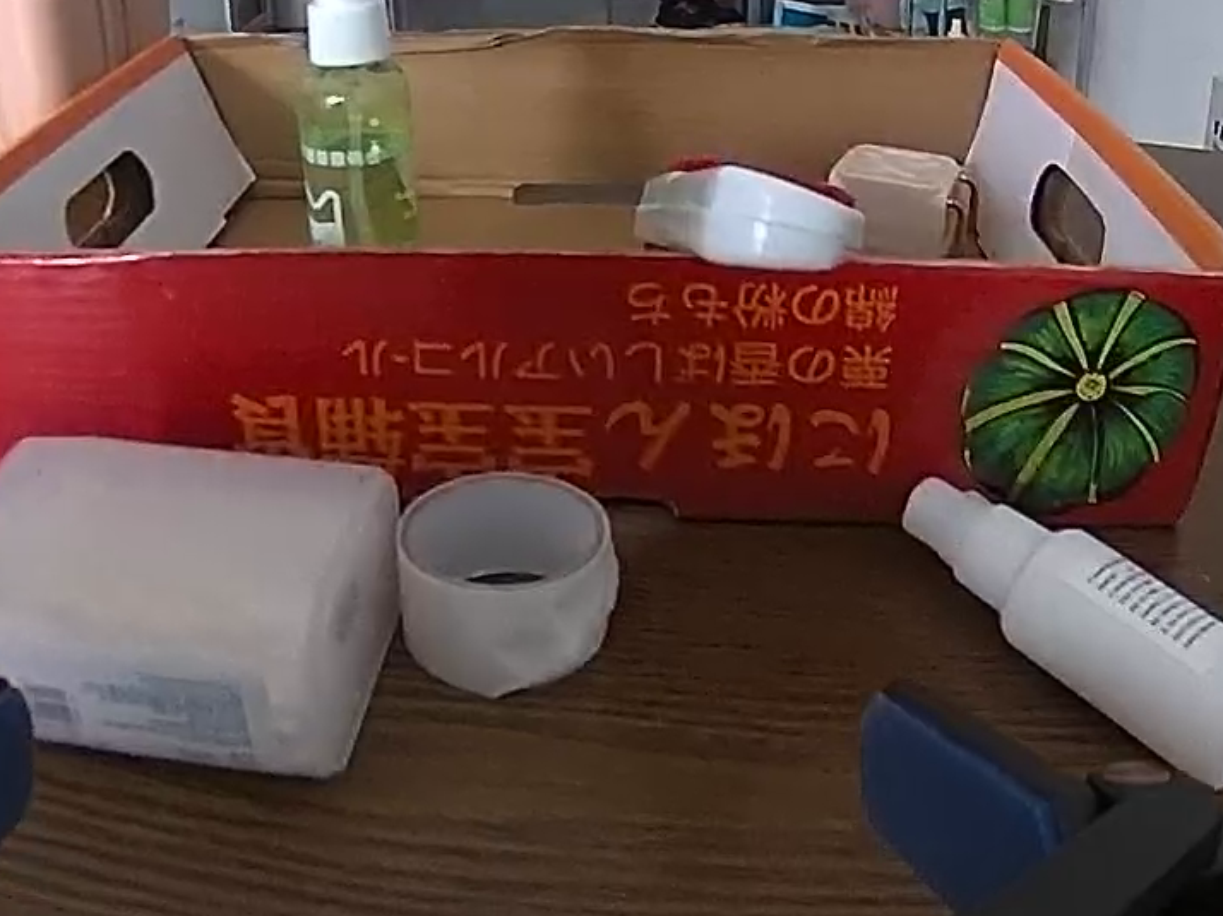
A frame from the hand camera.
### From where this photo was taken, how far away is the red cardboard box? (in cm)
28.3

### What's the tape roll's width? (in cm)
4.3

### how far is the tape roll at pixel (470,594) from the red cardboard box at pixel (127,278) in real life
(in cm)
10.9

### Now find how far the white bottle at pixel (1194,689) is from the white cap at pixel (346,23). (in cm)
26.5

